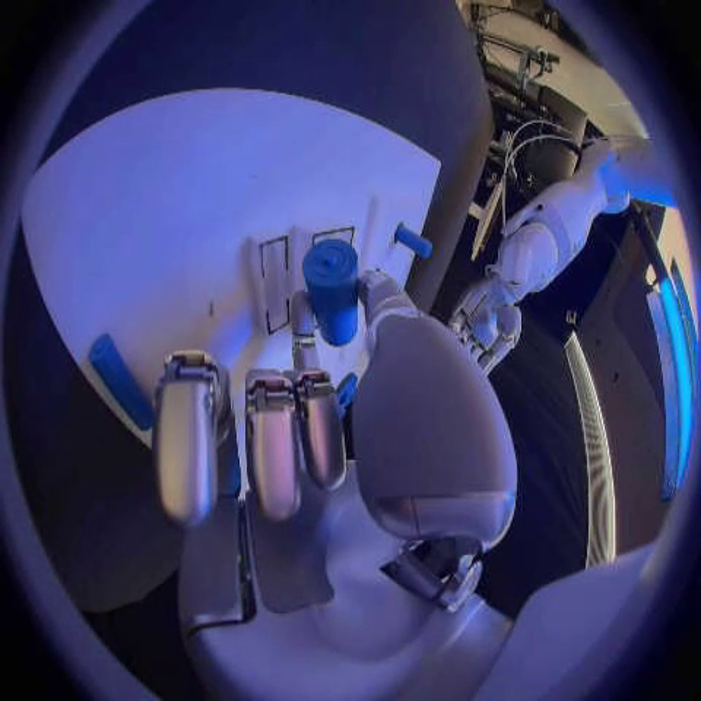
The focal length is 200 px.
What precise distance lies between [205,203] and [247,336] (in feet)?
0.241

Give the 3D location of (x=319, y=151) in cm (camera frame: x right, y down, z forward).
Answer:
(-1.6, -9.4, 9.5)

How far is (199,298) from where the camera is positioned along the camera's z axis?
0.278 ft

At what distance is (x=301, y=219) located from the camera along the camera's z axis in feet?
0.368

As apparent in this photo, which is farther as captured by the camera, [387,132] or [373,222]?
[373,222]

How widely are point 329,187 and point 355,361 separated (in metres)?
0.235

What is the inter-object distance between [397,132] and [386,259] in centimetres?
11.7

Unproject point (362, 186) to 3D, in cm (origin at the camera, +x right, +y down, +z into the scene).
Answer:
(1.3, -10.4, 13.8)

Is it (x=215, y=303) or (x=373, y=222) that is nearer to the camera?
(x=215, y=303)

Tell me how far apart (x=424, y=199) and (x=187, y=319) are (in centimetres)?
28.8

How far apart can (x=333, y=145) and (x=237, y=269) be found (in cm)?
8.5

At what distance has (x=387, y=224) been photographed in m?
0.196

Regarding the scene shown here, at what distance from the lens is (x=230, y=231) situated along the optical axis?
0.082 m

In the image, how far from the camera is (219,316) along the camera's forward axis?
0.099 meters

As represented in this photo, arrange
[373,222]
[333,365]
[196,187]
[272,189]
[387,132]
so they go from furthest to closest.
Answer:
[333,365]
[373,222]
[387,132]
[272,189]
[196,187]

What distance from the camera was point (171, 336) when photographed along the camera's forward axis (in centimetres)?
7.9

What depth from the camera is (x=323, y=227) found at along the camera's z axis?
0.129 m

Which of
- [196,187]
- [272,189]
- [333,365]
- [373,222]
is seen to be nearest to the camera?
[196,187]

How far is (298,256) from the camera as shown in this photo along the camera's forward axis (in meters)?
0.126

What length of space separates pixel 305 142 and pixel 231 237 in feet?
0.192

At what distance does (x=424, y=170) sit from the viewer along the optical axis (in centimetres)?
19.8

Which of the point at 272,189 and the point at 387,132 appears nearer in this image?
the point at 272,189

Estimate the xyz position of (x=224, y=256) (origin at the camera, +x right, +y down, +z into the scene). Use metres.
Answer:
(-0.062, -0.038, 0.086)
